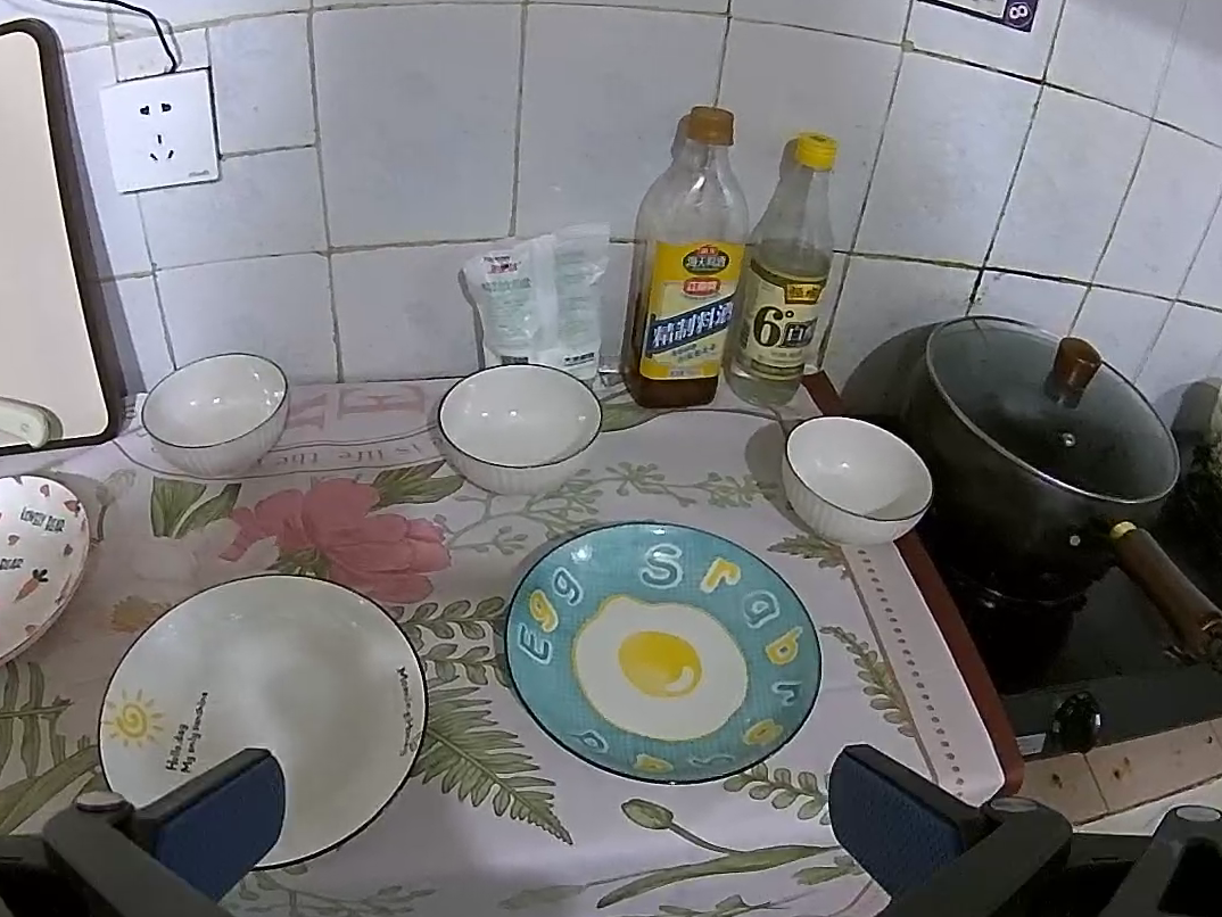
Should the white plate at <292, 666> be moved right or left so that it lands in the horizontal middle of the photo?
right
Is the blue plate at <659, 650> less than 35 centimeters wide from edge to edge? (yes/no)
yes
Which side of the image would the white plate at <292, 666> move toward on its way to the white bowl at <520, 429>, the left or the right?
right
